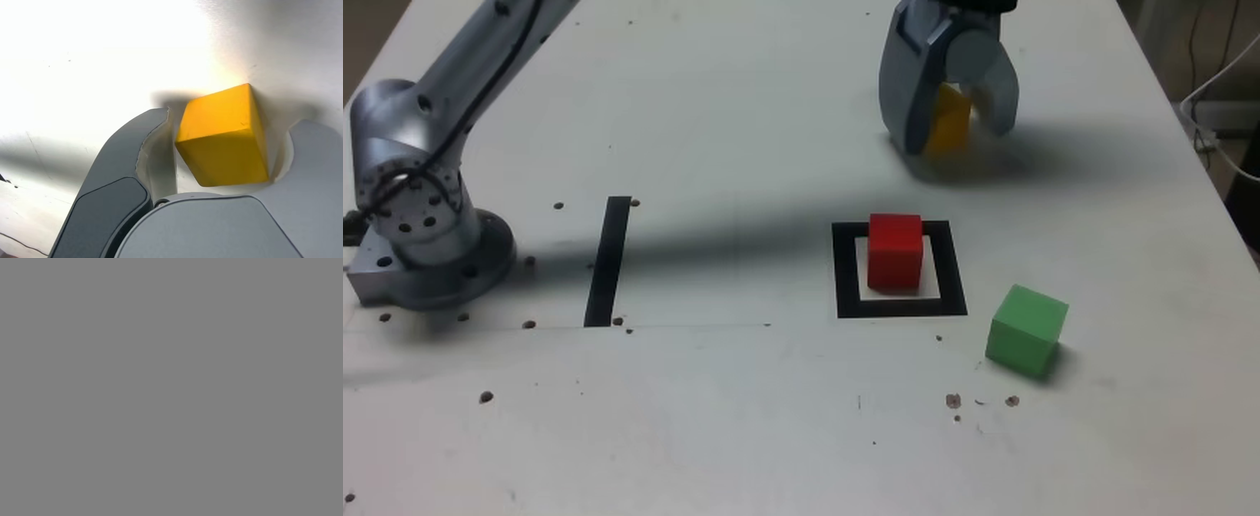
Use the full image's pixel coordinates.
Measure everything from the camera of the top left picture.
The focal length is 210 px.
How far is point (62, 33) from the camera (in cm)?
13.0
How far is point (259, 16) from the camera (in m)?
0.097
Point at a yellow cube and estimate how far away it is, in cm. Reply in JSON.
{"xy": [225, 137], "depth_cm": 9.9}
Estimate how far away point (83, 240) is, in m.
0.059
